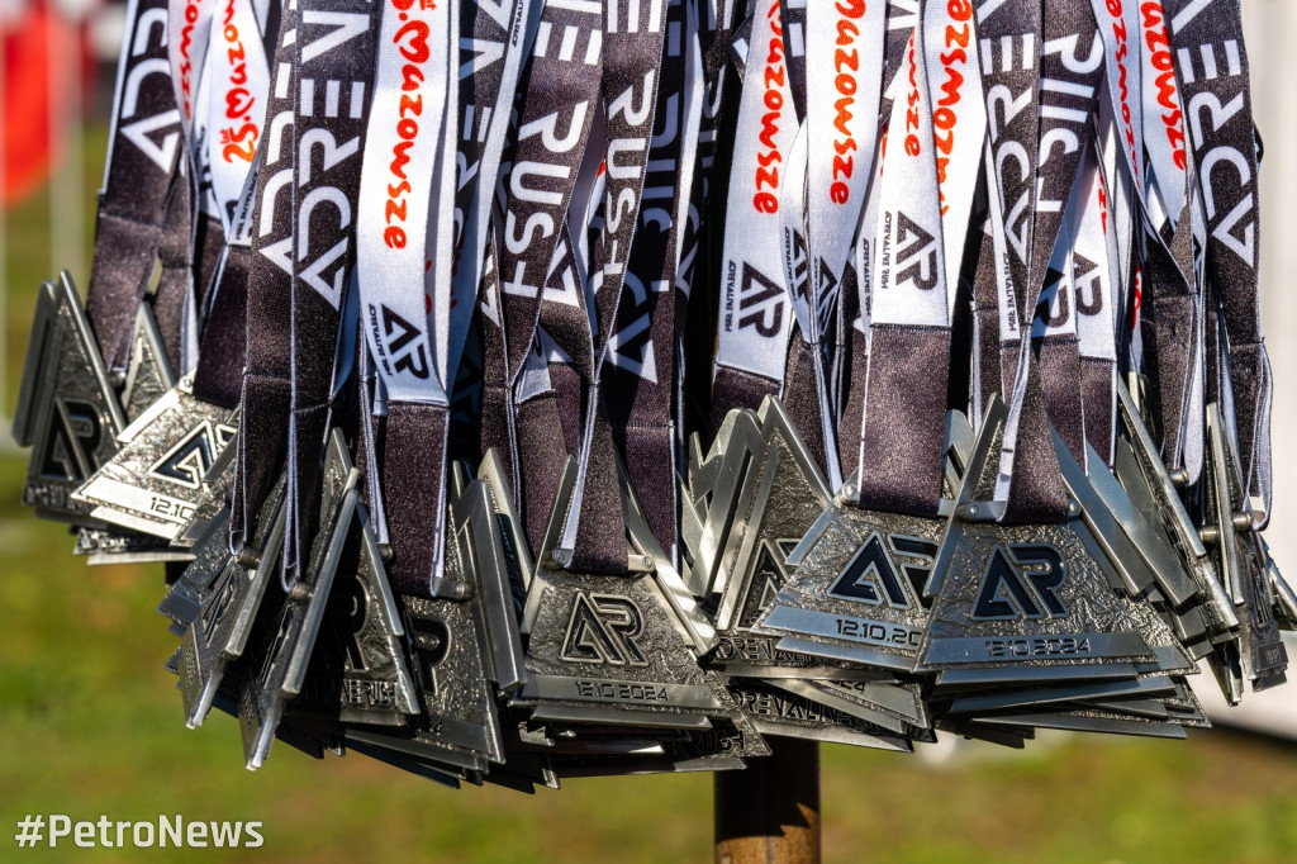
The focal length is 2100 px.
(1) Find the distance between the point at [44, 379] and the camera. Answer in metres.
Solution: 0.679
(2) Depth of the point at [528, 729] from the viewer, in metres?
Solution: 0.571
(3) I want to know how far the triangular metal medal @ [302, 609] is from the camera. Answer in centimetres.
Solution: 55.3
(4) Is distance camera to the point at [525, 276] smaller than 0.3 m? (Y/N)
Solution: N
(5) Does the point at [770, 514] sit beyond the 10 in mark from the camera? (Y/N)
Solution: Y
